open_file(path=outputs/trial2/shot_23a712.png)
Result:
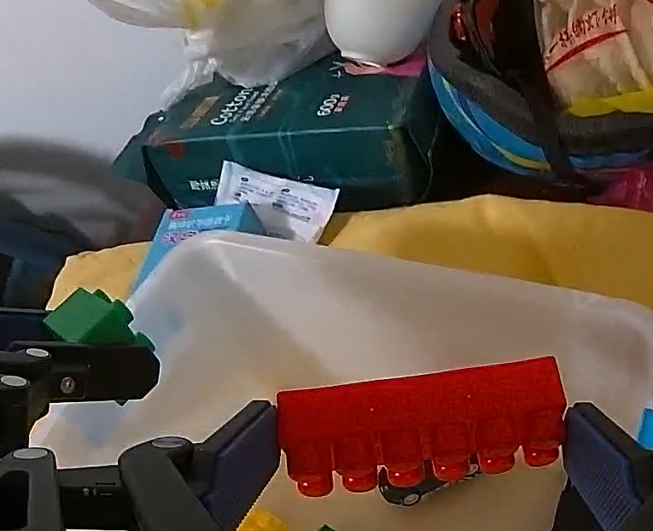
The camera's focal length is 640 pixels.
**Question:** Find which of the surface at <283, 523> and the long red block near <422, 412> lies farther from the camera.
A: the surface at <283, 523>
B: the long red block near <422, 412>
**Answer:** A

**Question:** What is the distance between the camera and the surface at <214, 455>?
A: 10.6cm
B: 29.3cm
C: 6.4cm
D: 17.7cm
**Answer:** A

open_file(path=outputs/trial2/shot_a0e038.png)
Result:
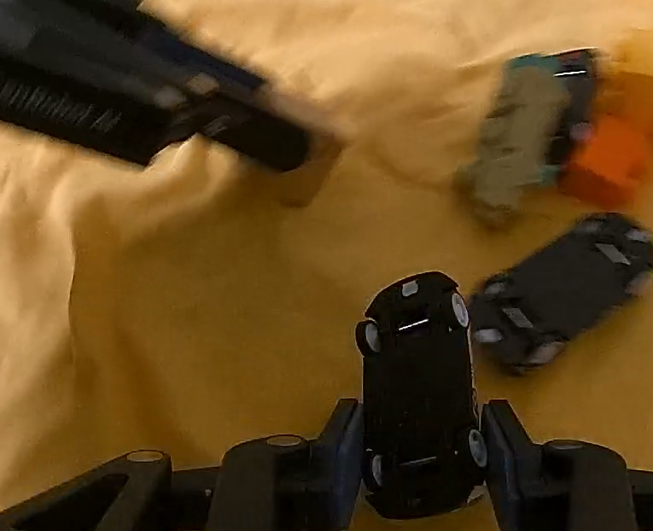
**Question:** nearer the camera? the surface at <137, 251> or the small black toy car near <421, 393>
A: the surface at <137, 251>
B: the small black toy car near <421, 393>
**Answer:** B

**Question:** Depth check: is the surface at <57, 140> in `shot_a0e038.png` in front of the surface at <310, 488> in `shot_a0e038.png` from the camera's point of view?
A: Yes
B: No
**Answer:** B

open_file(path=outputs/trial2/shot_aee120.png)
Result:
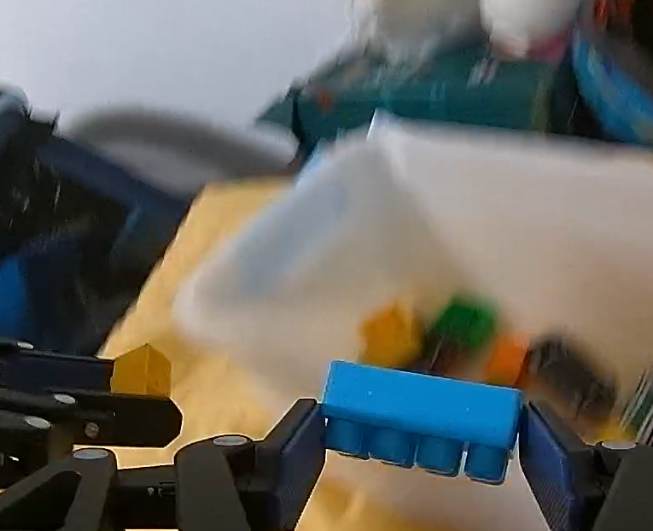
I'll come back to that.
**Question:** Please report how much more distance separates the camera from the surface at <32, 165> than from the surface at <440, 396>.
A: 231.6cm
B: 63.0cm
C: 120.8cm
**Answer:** B

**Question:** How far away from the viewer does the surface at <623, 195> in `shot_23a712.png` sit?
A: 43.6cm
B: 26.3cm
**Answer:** A

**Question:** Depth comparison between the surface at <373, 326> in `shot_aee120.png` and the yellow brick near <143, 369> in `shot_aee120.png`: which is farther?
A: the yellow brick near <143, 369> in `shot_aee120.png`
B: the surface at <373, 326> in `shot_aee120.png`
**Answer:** B

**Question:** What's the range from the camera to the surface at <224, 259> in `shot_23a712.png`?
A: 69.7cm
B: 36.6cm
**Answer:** B

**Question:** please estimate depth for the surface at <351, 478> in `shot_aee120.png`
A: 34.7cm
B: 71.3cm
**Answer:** A

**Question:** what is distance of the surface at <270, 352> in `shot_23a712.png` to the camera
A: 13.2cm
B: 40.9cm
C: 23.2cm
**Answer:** B

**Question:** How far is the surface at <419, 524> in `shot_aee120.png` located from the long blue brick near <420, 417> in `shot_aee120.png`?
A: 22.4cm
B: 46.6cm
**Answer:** A

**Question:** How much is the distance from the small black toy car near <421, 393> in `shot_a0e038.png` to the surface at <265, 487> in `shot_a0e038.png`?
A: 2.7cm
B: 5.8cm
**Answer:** B

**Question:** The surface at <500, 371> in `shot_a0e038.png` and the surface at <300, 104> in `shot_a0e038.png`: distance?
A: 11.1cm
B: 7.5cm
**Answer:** A

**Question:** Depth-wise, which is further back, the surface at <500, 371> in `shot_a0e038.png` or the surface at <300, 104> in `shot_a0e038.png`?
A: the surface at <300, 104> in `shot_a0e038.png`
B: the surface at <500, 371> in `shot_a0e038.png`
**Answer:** A

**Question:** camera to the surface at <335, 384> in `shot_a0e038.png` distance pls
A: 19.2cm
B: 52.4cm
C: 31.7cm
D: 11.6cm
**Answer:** A

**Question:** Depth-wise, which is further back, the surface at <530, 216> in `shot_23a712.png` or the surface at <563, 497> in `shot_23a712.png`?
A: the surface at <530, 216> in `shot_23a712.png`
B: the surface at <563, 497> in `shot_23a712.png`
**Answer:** A

